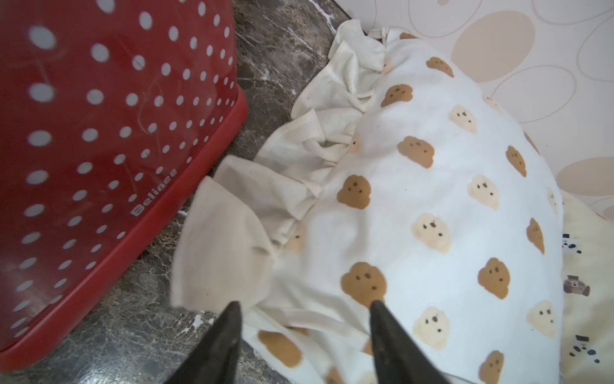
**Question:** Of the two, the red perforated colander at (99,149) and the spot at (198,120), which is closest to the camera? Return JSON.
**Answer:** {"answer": "red perforated colander at (99,149)"}

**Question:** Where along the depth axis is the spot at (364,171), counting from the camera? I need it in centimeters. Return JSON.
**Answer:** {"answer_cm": 19.7}

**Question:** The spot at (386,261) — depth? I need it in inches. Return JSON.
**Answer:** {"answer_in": 6.6}

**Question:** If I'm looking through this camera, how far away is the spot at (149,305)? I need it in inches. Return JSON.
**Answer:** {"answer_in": 7.6}

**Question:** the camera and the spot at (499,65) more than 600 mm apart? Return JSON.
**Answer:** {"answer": false}

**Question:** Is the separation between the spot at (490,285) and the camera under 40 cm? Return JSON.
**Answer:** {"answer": true}

